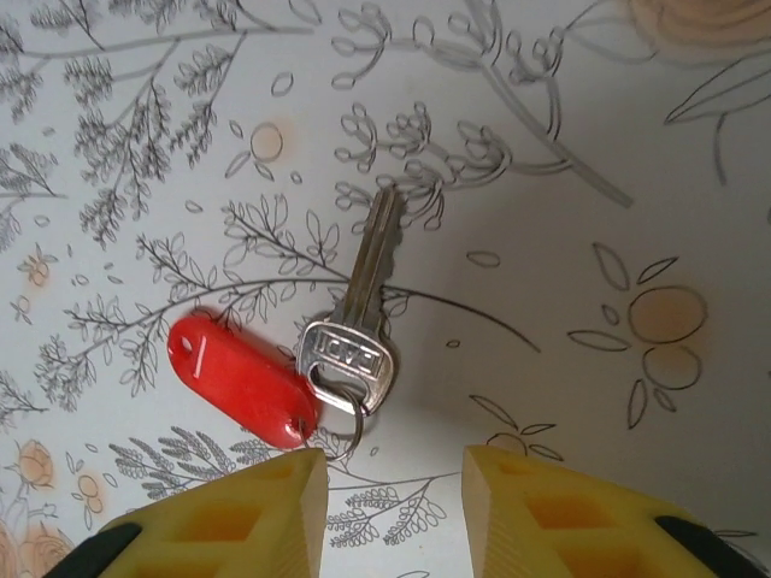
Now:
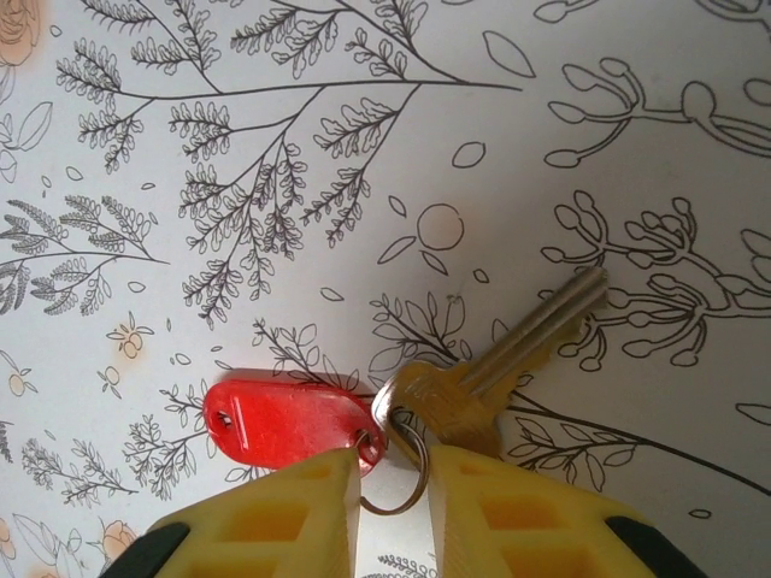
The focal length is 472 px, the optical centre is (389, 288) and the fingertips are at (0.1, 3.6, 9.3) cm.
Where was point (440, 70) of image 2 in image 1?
[259, 21]
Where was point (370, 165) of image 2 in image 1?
[215, 98]
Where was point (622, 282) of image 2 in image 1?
[388, 171]
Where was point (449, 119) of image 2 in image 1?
[267, 58]
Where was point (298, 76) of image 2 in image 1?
[160, 31]
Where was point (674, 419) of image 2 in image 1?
[430, 272]
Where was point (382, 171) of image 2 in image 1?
[224, 102]
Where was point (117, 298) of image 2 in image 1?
[25, 233]
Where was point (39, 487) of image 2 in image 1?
out of view
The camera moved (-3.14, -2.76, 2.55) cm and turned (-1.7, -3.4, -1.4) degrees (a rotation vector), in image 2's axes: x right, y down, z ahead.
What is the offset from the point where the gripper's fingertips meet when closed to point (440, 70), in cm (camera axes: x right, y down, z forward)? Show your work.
In image 1: (259, 21)
Lens distortion: small
Corrected for the turn = (259, 21) rotated by (1.7, 3.4, 1.4) degrees = (293, 3)
Shift in x = 293 - 440 = -147 px
Pixels from centre = 293 - 389 = -96 px
Depth = (focal length * move right - pixels from centre * move ahead) / shift = (472 * (-3.14) - (-96) * 2.55) / (-147) = (-1482.08 - (-244.8)) / (-147) = -1237.28 / (-147) = 8.4 cm
Right of the camera = (x - centre x) * depth / focal length = (440 - 389) * 8.4 / 472 = 0.9 cm
Down from the camera = (y - centre y) * depth / focal length = (70 - 288) * 8.4 / 472 = -3.9 cm
From the fingertips = (right, down, depth) - fingertips = (0.9, -3.9, 8.4) - (0.1, 3.6, 9.3) = (0.8, -7.5, -0.9) cm
Between the fingers? no
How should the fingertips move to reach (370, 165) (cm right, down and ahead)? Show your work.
In image 1: (215, 98)
Lens distortion: small
Corrected for the turn = (215, 98) rotated by (1.7, 3.4, 1.4) degrees = (249, 82)
Shift in x = 249 - 370 = -121 px
Pixels from centre = 249 - 389 = -140 px
Depth = (focal length * move right - pixels from centre * move ahead) / shift = (472 * (-3.14) - (-140) * 2.55) / (-121) = (-1482.08 - (-357)) / (-121) = -1125.08 / (-121) = 9.3 cm
Right of the camera = (x - centre x) * depth / focal length = (370 - 389) * 9.3 / 472 = -0.4 cm
Down from the camera = (y - centre y) * depth / focal length = (165 - 288) * 9.3 / 472 = -2.4 cm
From the fingertips = (right, down, depth) - fingertips = (-0.4, -2.4, 9.3) - (0.1, 3.6, 9.3) = (-0.5, -6.0, 0.0) cm
Between the fingers? no
